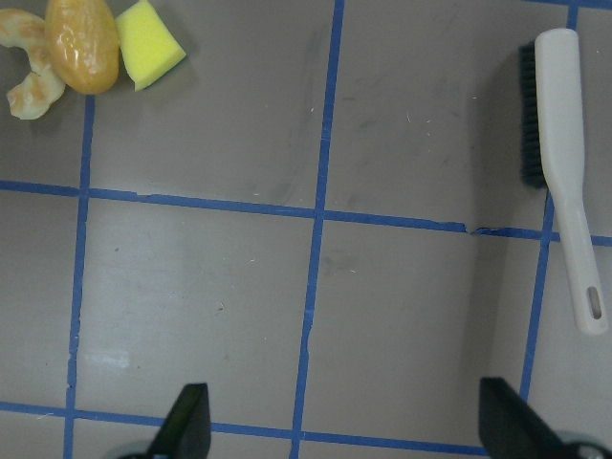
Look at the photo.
The potato is located 39.7cm from the end effector's fingertips.
The sideways and vertical offset from the gripper's axis to the brush handle at column 557, row 52 is 21.0cm to the right and 19.3cm up.
Along the tool axis, the brush handle at column 557, row 52 sits beyond the tool tip by 26.1cm.
